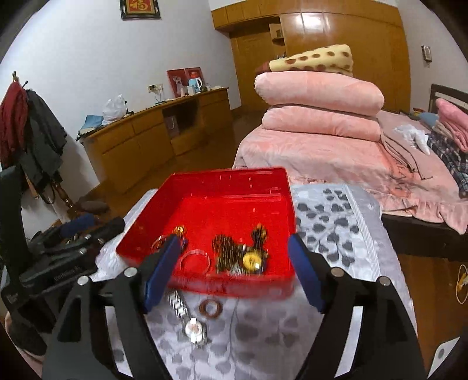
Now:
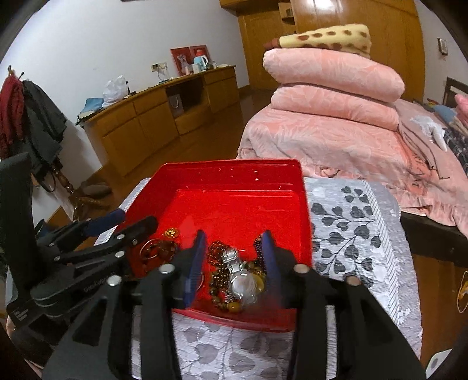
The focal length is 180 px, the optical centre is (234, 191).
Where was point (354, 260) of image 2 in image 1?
[336, 244]
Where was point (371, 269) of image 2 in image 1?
[351, 250]
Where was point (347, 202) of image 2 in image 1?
[328, 200]
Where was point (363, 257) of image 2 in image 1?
[344, 241]
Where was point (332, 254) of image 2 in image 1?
[316, 240]
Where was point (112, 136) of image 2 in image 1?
[111, 154]
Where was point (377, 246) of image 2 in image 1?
[356, 233]
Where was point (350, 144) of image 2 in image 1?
[335, 157]
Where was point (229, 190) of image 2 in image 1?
[228, 196]
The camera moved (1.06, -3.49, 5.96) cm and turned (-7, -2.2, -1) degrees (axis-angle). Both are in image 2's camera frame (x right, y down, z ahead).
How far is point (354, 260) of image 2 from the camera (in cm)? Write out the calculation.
Same point in image 1: (336, 244)
Lens distortion: too large to triangulate
Depth by eye ≈ 18.5 cm
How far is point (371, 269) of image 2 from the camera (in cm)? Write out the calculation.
Same point in image 1: (351, 250)
Lens distortion: too large to triangulate
Depth by eye ≈ 16.8 cm
